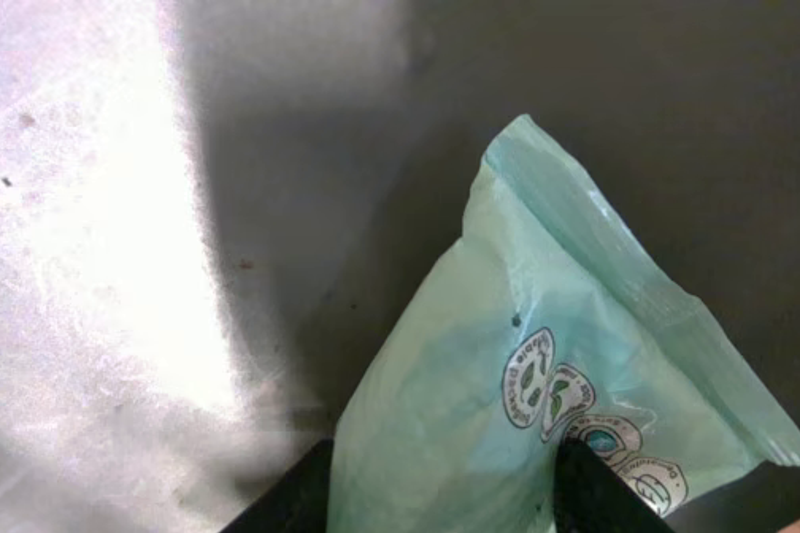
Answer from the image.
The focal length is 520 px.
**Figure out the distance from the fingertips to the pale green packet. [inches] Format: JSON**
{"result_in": 1.4}

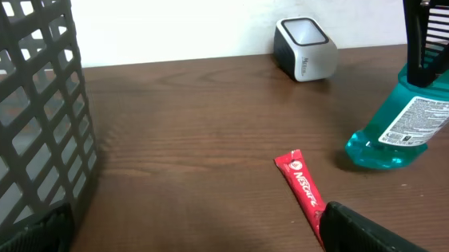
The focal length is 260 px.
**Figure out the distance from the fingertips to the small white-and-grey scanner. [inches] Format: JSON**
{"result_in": 17.3}

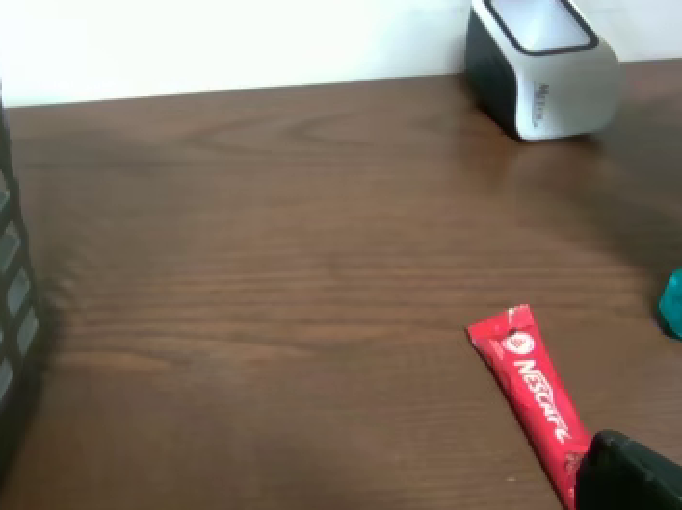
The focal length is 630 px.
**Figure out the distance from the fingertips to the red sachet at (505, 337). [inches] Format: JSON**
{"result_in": 9.7}

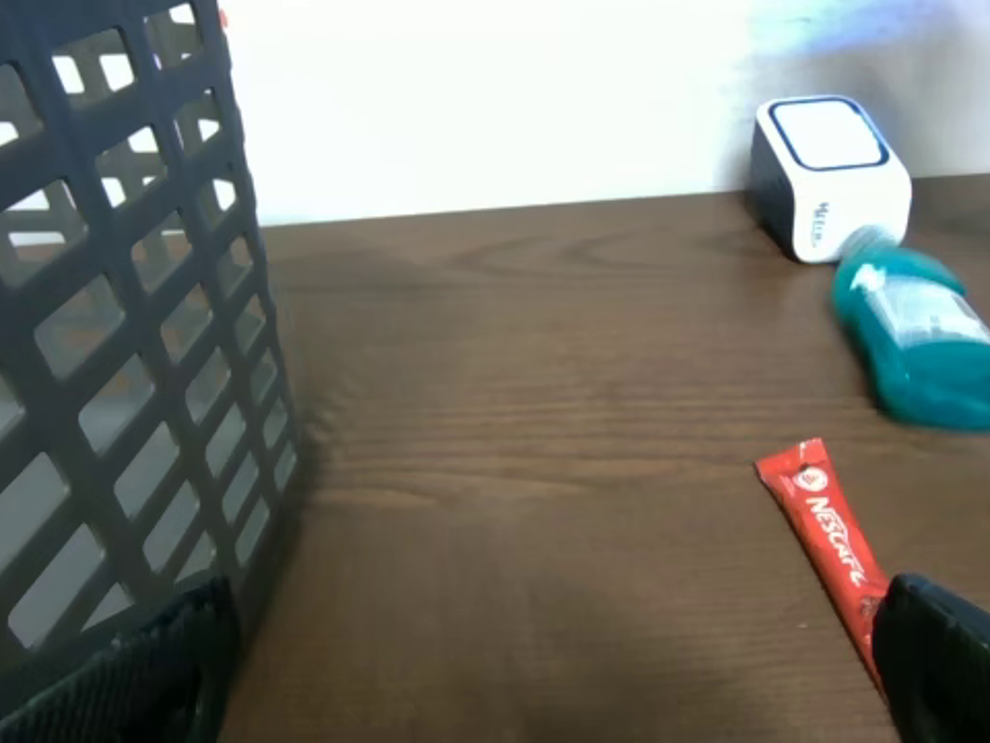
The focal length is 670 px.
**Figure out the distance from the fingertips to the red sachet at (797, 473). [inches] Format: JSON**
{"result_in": 9.7}

